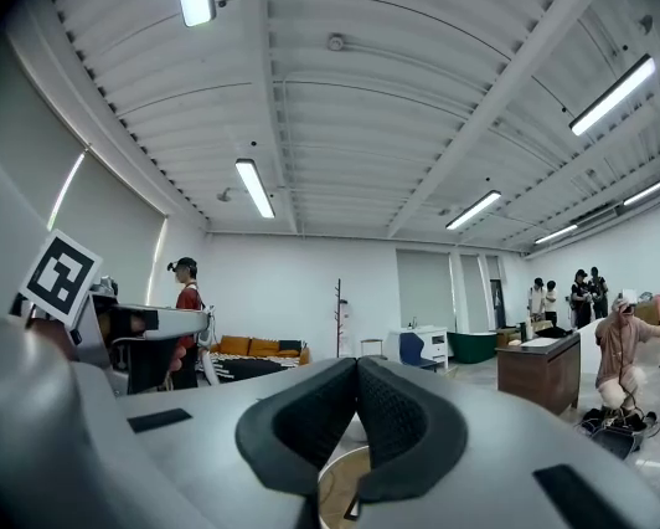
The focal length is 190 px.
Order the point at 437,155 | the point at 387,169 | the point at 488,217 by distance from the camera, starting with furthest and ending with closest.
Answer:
the point at 488,217
the point at 387,169
the point at 437,155

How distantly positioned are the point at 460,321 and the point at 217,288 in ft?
17.226

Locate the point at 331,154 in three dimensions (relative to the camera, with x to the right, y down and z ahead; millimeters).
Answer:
(-4, -1282, 2027)

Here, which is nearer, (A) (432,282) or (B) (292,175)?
(B) (292,175)

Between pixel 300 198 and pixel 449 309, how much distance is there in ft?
12.714

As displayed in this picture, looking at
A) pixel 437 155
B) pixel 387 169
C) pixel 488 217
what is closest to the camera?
pixel 437 155

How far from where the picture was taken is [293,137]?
5.915ft

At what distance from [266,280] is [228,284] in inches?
30.60

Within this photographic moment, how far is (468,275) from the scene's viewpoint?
3896 mm

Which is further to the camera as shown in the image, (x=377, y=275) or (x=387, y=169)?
(x=377, y=275)

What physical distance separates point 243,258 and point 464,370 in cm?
467.2

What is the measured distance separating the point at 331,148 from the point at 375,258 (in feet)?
8.004

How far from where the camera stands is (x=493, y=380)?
1.820 metres

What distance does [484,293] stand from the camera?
148.46 inches

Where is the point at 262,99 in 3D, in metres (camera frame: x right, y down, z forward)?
(-0.595, -1.333, 1.234)

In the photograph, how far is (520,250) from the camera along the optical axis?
373.3 cm

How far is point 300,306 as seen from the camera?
354.3cm

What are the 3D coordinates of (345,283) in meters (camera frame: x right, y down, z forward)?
(0.302, 0.379, 3.677)

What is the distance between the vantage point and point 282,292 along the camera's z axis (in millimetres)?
3605

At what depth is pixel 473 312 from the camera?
11.915ft

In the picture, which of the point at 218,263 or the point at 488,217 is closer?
the point at 488,217

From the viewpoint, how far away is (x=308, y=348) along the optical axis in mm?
3300

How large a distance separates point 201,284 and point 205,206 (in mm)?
1552
